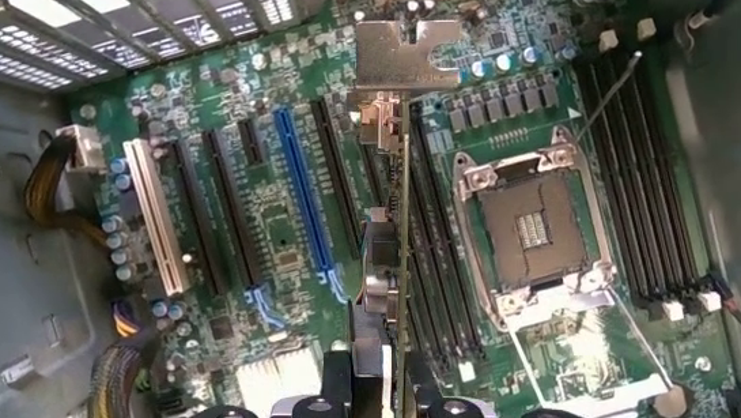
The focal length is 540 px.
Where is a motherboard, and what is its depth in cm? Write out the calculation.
Pixel: (559, 294)
Edge pixels: (137, 305), (683, 158)
Size in the image = sqrt((683 - 137)**2 + (305 - 158)**2) = 565 px
True size ~ 31.1 cm
Depth = focal length * true size / size in the image = 540 * 31.1 / 565 = 29.7 cm
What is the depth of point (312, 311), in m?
0.300
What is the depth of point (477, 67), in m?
0.282
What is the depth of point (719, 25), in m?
0.247
